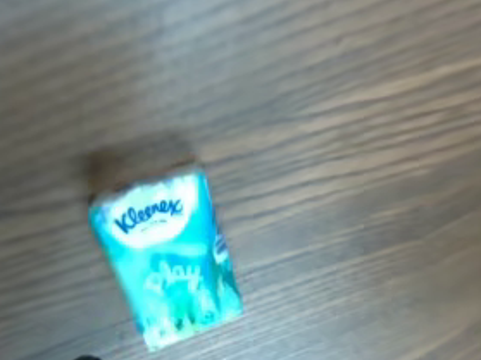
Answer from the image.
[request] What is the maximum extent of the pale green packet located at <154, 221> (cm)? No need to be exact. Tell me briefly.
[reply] I'd guess 7 cm.
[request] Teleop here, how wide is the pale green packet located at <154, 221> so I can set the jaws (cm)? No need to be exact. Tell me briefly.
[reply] Just about 5 cm.
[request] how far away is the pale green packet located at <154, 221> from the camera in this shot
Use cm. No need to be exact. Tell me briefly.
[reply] About 24 cm from the camera.
